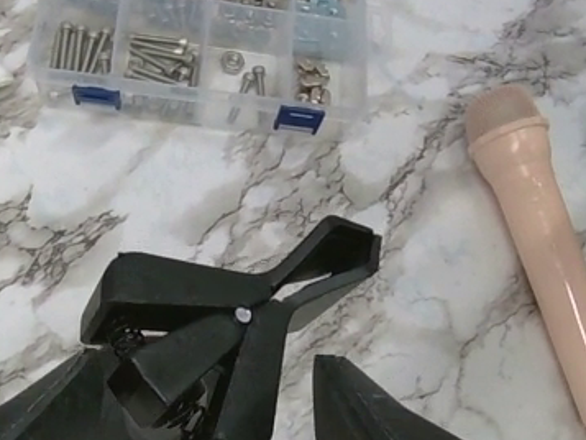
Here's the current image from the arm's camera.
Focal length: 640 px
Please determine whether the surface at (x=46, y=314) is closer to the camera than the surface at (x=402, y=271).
Yes.
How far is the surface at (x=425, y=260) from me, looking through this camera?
41.0 centimetres.
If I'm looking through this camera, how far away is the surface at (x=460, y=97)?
46.7 centimetres.
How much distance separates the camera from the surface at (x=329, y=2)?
46.3 centimetres.
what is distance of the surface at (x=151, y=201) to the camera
38.5 centimetres.
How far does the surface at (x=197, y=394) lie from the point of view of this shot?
13.5 centimetres.
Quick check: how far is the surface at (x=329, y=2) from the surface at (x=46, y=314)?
28.3 centimetres.
